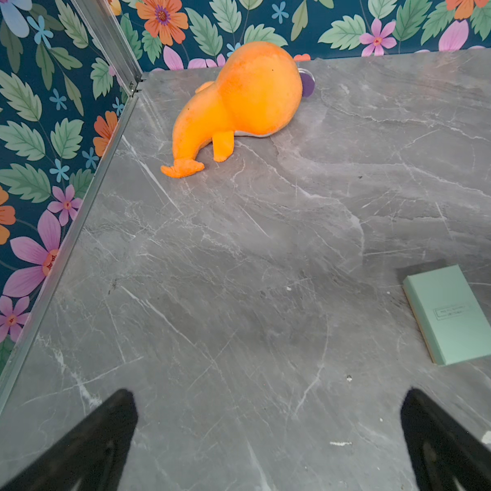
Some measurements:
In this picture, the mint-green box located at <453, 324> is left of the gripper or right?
right
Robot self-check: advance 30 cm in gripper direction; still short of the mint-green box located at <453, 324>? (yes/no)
no
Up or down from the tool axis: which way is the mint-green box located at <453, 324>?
down
